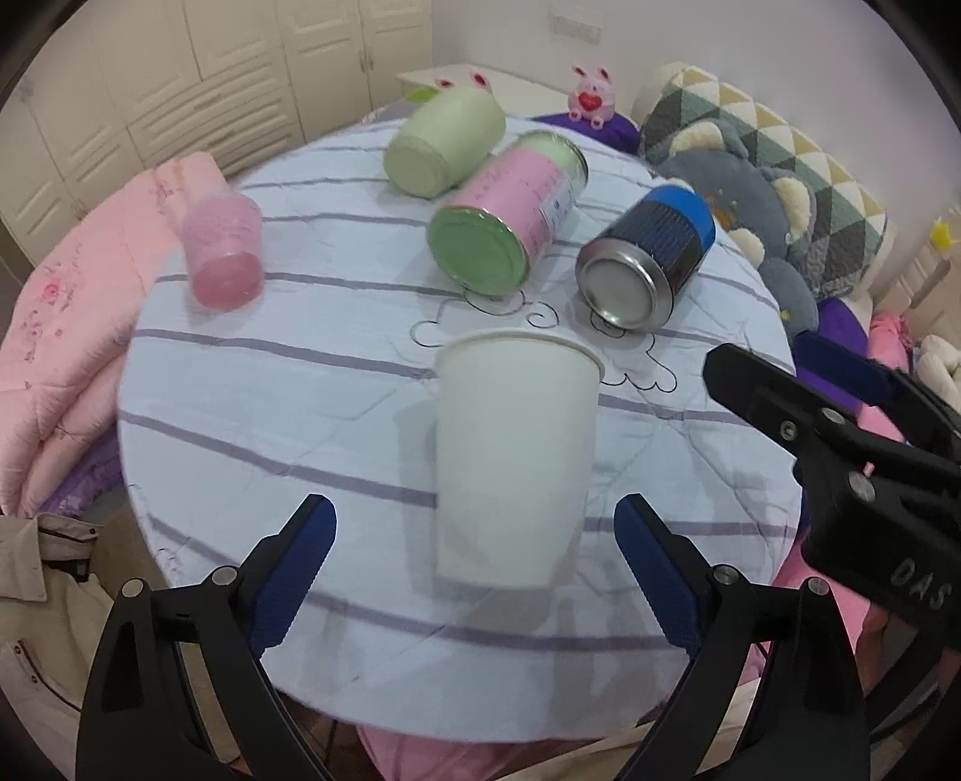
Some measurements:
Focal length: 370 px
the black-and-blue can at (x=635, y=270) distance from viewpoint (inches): 6.9
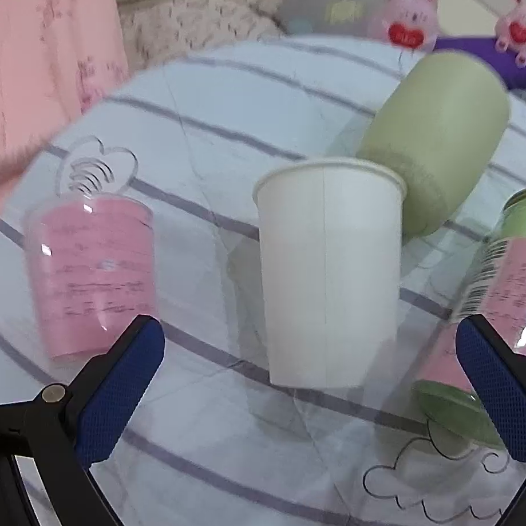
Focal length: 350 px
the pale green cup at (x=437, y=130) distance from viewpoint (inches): 6.8
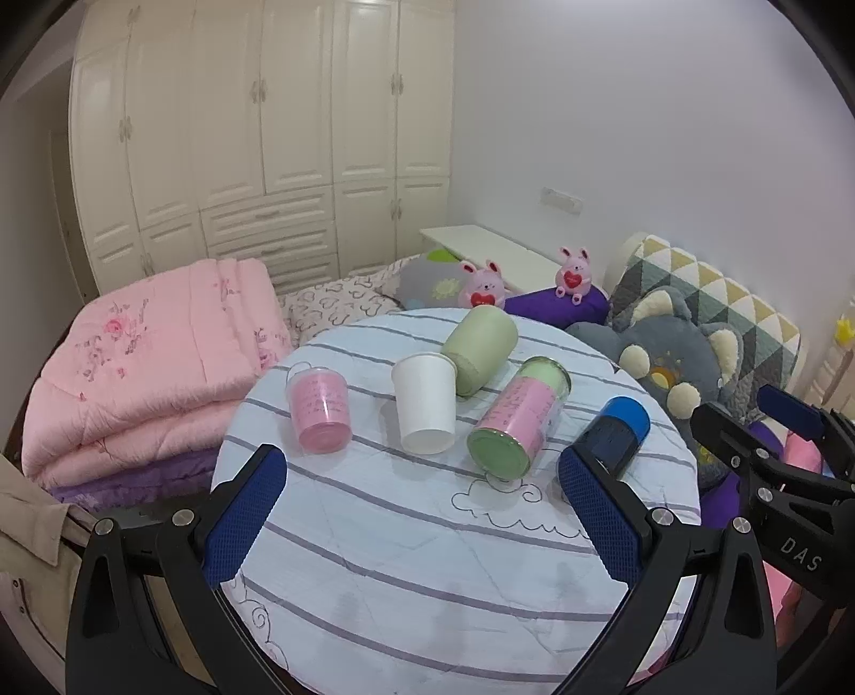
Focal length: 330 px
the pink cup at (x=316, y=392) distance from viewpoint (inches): 12.4
